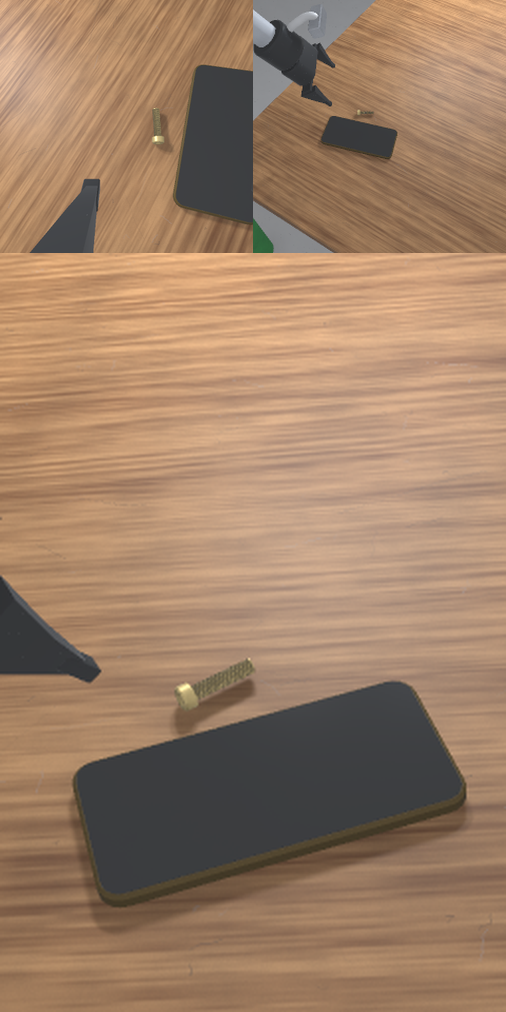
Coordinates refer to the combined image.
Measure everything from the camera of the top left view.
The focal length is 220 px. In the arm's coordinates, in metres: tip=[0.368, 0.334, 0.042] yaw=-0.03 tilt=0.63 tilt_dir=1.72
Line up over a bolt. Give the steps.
Bolt: pixel (157, 128)
Spot straight below the gripper: (162, 194)
Error right in the picture: about -0.002 m
Error up in the picture: about 0.066 m
Picture right, in the arm's axes = (cos(yaw), sin(yaw)) = (cos(-0.03), sin(-0.03)) = (1.000, -0.030)
Picture up, in the arm's axes = (-sin(yaw), cos(yaw)) = (0.030, 1.000)
Move = error right * picture right + error up * picture up = -0.002 * (1.000, -0.030) + 0.066 * (0.030, 1.000) = (0.000, 0.066) m
Target = tip + move = (0.368, 0.334) + (0.000, 0.066) = (0.368, 0.400) m
Length of the move = sqrt(0.000^2 + 0.066^2) = 0.066 m
Lined up before the move (within 0.02 m)? 0.066 >= 0.02, so no
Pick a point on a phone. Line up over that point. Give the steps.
Phone: pixel (223, 144)
Spot straight below the gripper: (162, 194)
Error right in the picture: about 0.062 m
Error up in the picture: about 0.046 m
Picture right, in the arm's axes = (cos(yaw), sin(yaw)) = (cos(-0.03), sin(-0.03)) = (1.000, -0.030)
Picture up, in the arm's axes = (-sin(yaw), cos(yaw)) = (0.030, 1.000)
Move = error right * picture right + error up * picture up = 0.062 * (1.000, -0.030) + 0.046 * (0.030, 1.000) = (0.063, 0.044) m
Target = tip + move = (0.368, 0.334) + (0.063, 0.044) = (0.431, 0.378) m
Length of the move = sqrt(0.063^2 + 0.044^2) = 0.077 m
Lined up before the move (within 0.02 m)? 0.077 >= 0.02, so no
